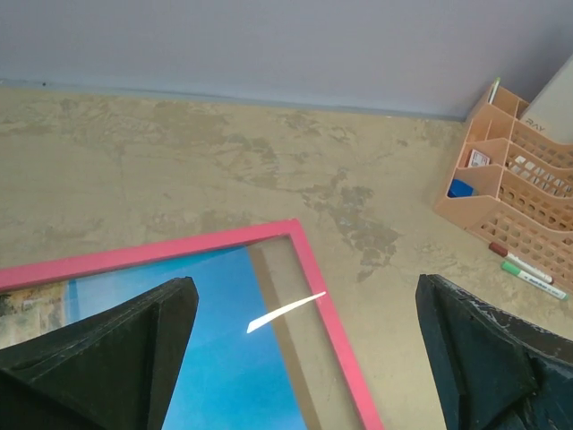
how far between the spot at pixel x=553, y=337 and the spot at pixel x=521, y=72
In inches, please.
33.8
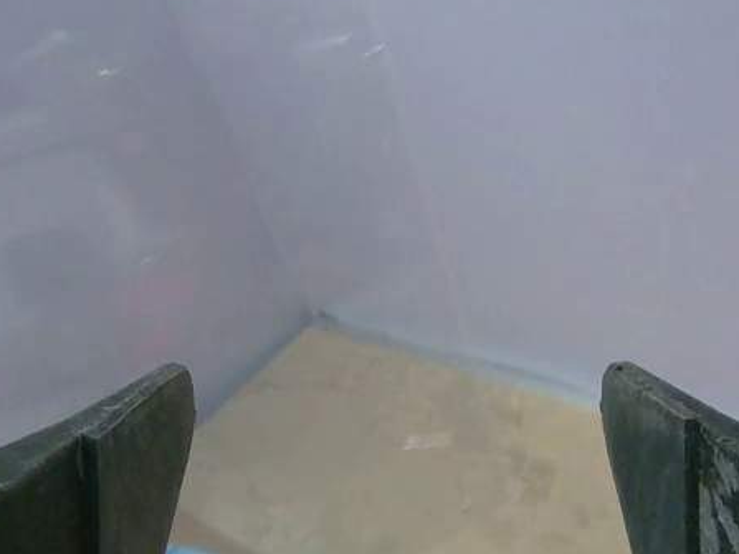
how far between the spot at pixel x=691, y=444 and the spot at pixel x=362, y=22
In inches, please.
24.9
